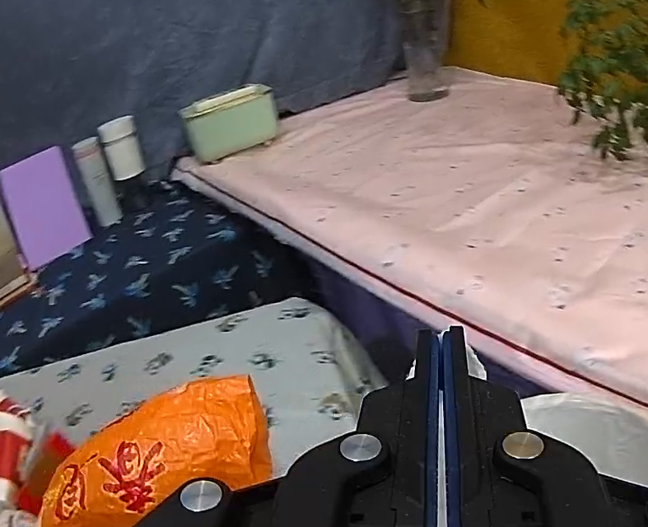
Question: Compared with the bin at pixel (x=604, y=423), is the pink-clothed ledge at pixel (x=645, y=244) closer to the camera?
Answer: No.

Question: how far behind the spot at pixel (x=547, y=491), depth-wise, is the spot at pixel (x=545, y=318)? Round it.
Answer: 0.35 metres.

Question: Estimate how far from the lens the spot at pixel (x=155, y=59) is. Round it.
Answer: 1.02 metres.

